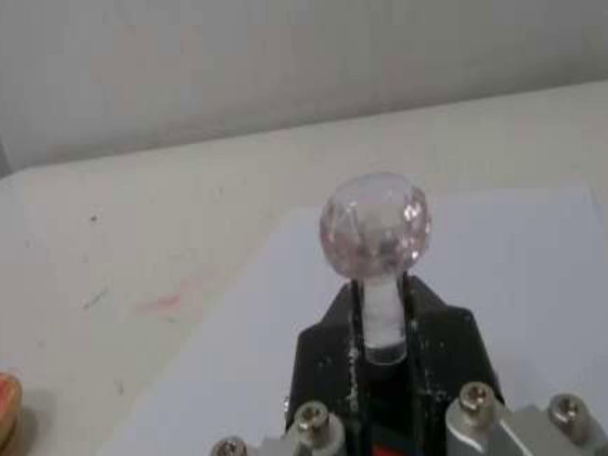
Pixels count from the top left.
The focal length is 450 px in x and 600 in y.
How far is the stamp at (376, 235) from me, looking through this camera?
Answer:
The depth is 11.6 cm.
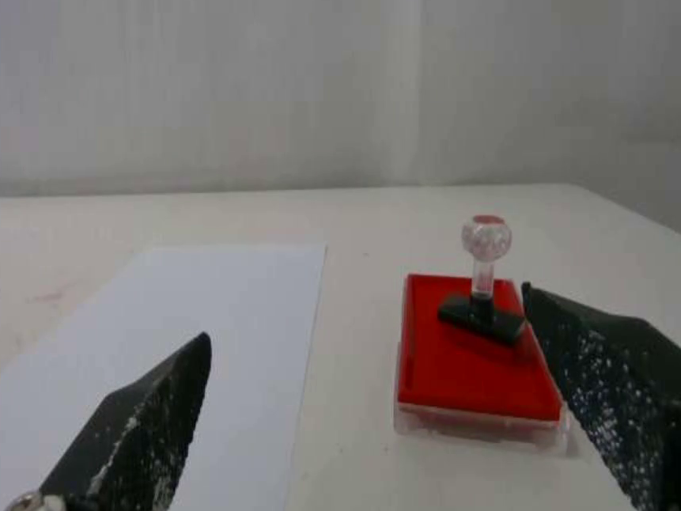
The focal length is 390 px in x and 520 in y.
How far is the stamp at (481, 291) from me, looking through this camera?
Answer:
The depth is 26.4 cm.
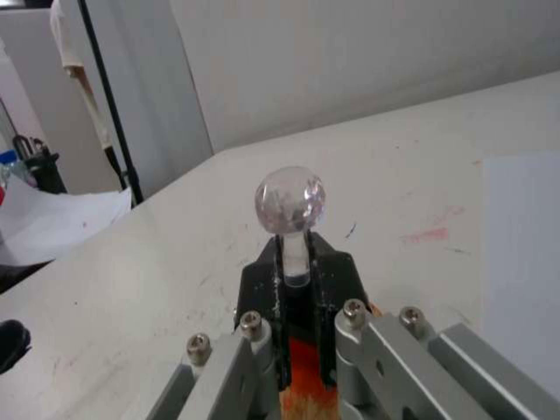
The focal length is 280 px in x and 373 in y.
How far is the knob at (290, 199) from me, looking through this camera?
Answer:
The depth is 11.4 cm.
